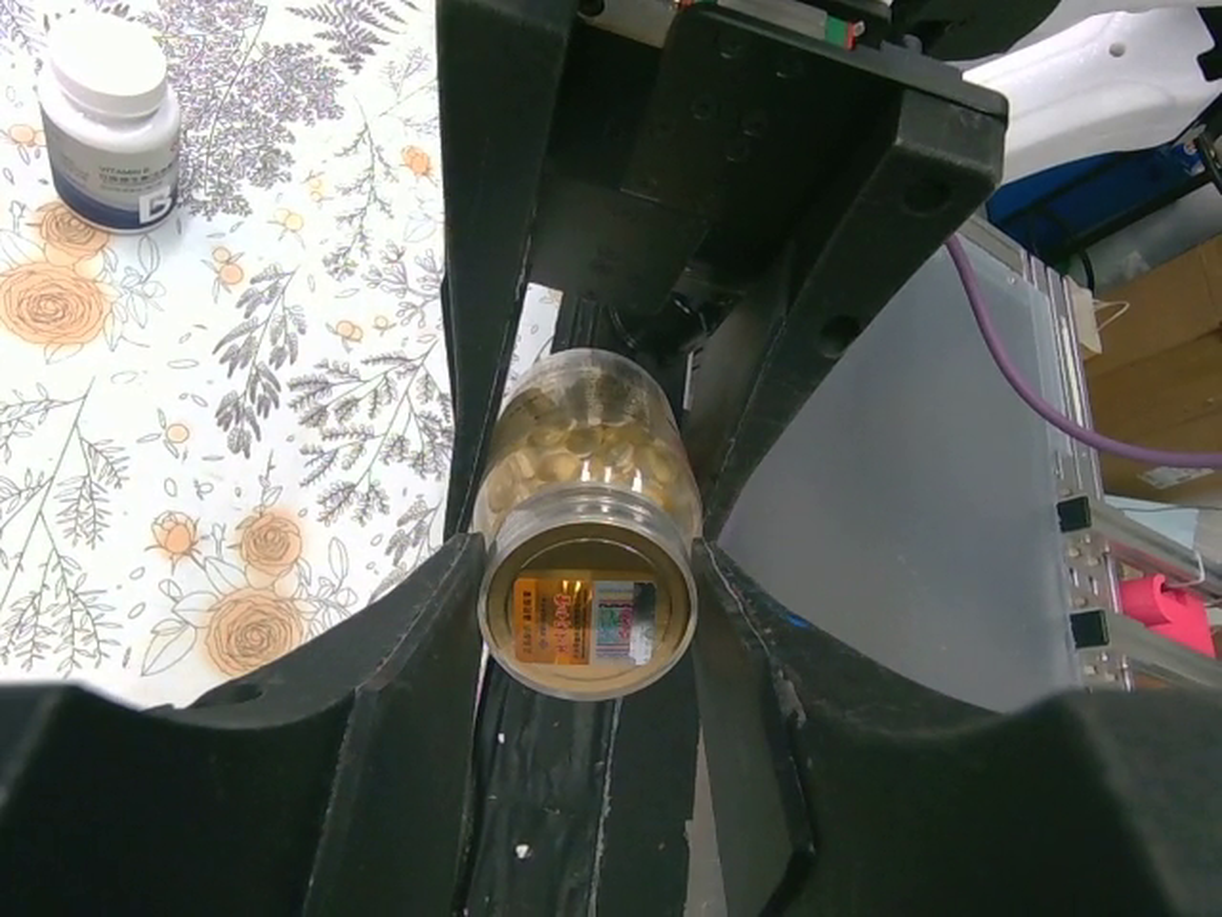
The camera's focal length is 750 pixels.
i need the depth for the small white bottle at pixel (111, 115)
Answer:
29.1 cm
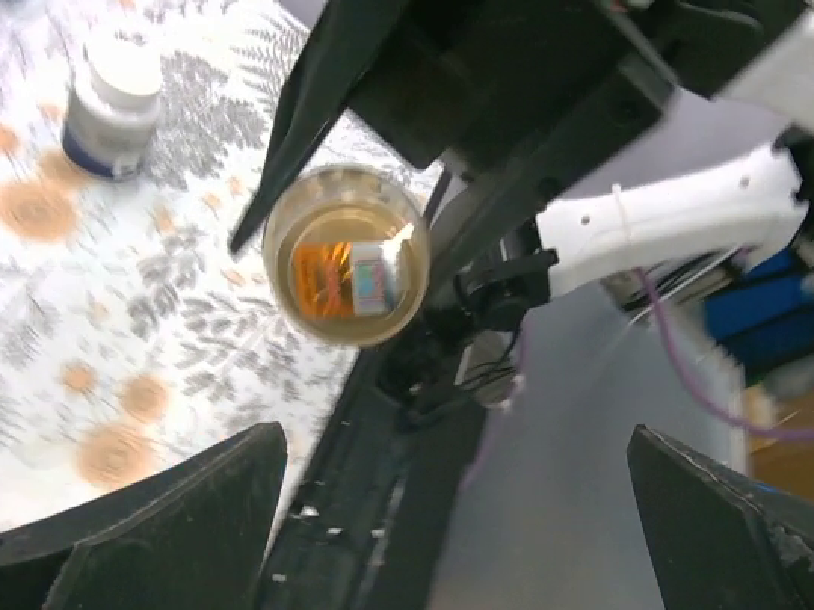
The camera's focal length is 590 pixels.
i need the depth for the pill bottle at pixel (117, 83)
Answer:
35.3 cm
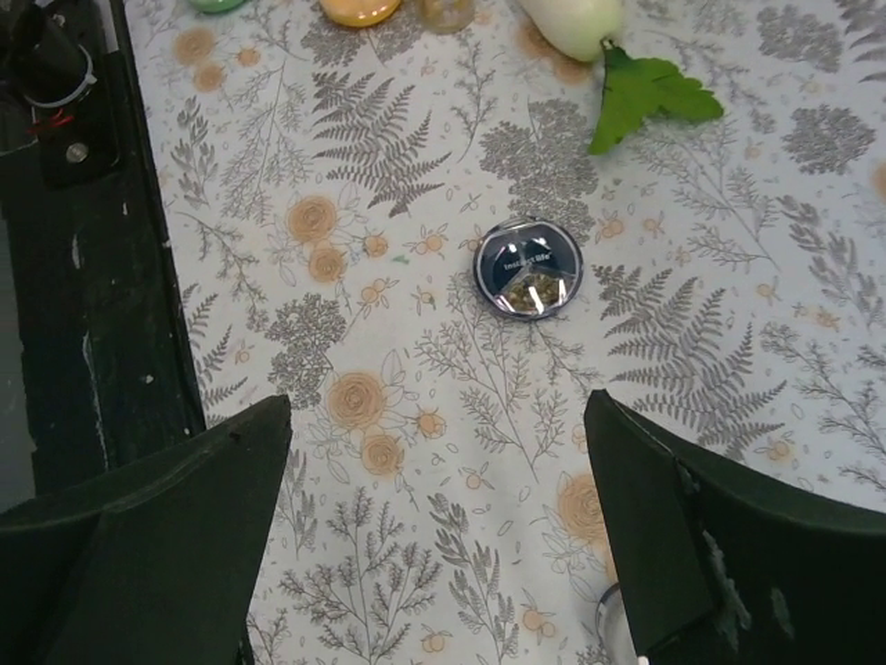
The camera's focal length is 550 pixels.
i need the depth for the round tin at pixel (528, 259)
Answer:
36.7 cm
